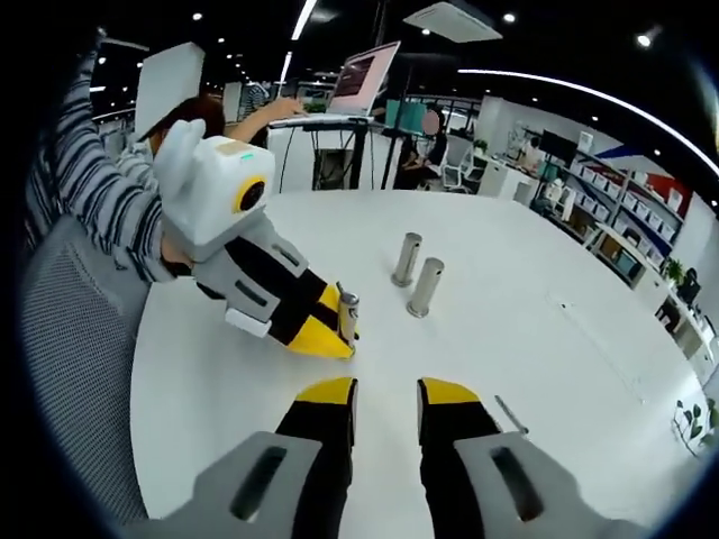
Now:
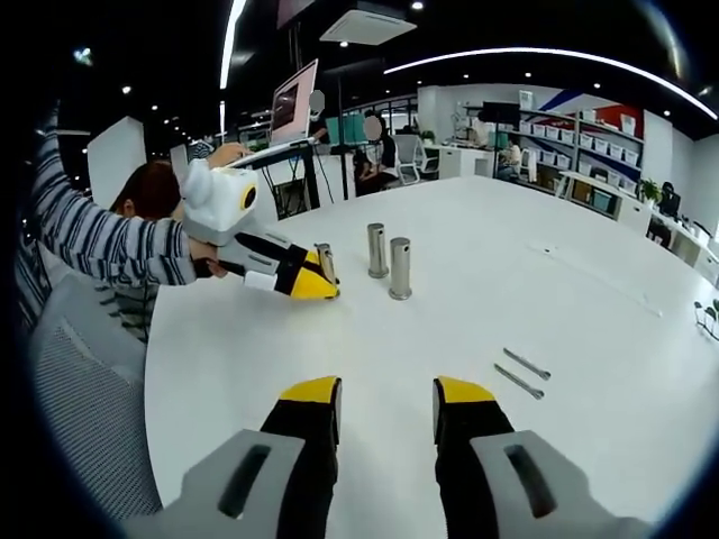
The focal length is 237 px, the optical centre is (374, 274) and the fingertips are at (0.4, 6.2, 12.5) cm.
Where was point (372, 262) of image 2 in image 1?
[398, 269]
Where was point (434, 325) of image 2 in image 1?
[441, 352]
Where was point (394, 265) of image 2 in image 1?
[421, 283]
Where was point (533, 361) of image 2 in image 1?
[516, 414]
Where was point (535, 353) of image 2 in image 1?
[521, 405]
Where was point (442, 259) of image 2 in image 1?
[465, 285]
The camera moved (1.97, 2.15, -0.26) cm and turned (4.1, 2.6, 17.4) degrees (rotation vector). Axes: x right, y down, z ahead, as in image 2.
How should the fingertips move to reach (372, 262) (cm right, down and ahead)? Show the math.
Same point in image 1: (398, 269)
Lens distortion: small
Without the rotation = (398, 269) rotated by (-4.1, -2.6, -17.4) degrees = (387, 280)
Parallax in y = 280 - 262 = 18 px
Pixels from centre = 280 - 274 = 6 px
Depth = (focal length * move down - pixels from centre * move ahead) / parallax = (237 * 2.15 - 6 * (-0.26)) / 18 = (509.55 - (-1.56)) / 18 = 511.11 / 18 = 28.4 cm
Right of the camera = (x - centre x) * depth / focal length = (372 - 374) * 28.4 / 237 = -0.2 cm
Down from the camera = (y - centre y) * depth / focal length = (262 - 274) * 28.4 / 237 = -1.4 cm
Offset = (right, down, depth) - fingertips = (-0.2, -1.4, 28.4) - (0.4, 6.2, 12.5) = (-0.6, -7.6, 15.9) cm
Between the fingers? no
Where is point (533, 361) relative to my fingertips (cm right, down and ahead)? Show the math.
Same point in image 1: (516, 414)
Lens distortion: too large to triangulate
Depth ≈ 17.0 cm
Right of the camera ≈ 14.5 cm
Down from the camera ≈ 7.9 cm
Offset = (right, down, depth) - fingertips = (14.5, 7.9, 17.0) - (0.4, 6.2, 12.5) = (14.1, 1.7, 4.5) cm
Between the fingers? no
